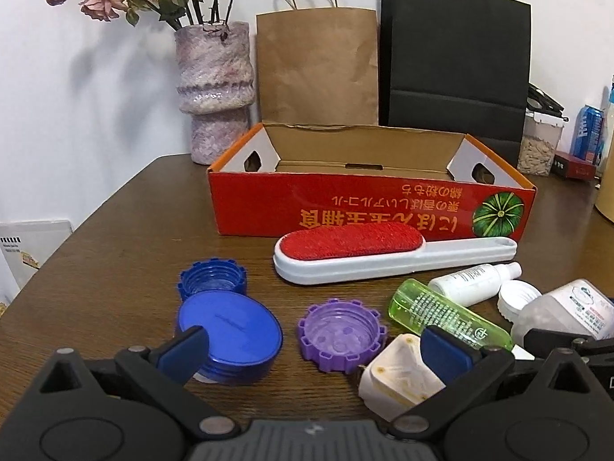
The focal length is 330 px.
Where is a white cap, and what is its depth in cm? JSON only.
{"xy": [516, 294], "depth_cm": 23.1}
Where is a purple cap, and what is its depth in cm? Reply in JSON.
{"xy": [340, 336], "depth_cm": 20.1}
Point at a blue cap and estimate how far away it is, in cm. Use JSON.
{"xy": [214, 273], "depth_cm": 25.8}
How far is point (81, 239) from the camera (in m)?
0.337
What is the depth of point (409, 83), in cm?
46.2
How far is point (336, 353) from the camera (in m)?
0.186
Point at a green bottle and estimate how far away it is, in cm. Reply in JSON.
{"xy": [417, 308], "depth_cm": 20.9}
